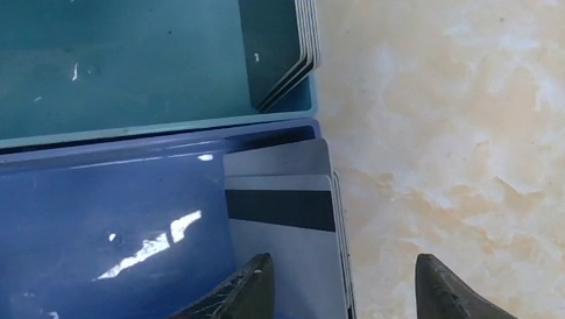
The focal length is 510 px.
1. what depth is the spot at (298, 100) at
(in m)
0.17 metres.
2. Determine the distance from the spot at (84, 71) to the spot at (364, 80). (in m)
0.12 metres.
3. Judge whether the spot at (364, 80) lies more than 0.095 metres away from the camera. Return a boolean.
True
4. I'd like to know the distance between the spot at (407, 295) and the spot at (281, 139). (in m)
0.11 metres.
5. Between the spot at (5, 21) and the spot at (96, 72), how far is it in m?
0.04 metres.
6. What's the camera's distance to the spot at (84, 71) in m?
0.23 metres.
